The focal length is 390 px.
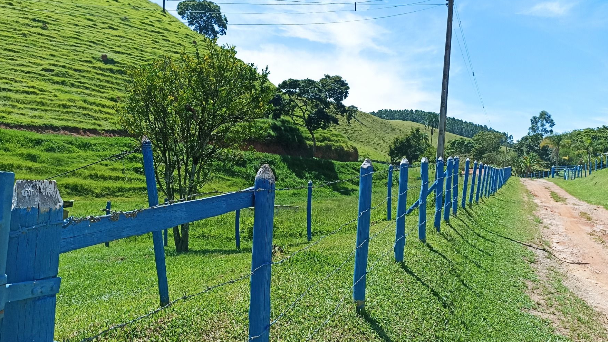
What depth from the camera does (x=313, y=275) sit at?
18.9ft

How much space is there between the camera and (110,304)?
5288mm

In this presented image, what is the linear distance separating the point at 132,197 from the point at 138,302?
682 inches

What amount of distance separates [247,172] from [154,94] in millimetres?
18926

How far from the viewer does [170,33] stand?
66.1 meters

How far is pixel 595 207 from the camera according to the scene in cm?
1794

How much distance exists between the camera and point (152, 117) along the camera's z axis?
462 inches

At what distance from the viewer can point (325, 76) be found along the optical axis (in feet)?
150

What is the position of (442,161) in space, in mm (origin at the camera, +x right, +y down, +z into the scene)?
(3216, -219, 9008)

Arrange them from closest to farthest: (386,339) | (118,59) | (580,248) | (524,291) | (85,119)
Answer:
(386,339) → (524,291) → (580,248) → (85,119) → (118,59)

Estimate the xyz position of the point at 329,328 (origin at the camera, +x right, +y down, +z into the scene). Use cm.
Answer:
(27, 167, 406)

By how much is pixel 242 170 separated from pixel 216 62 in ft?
60.0

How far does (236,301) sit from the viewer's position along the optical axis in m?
4.59

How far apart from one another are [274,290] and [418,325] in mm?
1820

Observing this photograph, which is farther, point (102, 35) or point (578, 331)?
point (102, 35)

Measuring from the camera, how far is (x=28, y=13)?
51463mm

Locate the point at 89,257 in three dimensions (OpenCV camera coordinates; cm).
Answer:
(-585, 236, 1045)

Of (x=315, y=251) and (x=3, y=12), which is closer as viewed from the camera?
(x=315, y=251)

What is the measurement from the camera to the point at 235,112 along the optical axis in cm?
1279

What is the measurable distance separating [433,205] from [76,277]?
10.8m

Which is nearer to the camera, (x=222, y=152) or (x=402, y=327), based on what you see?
(x=402, y=327)

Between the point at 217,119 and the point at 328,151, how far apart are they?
1363 inches

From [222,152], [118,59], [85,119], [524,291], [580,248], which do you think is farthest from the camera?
[118,59]
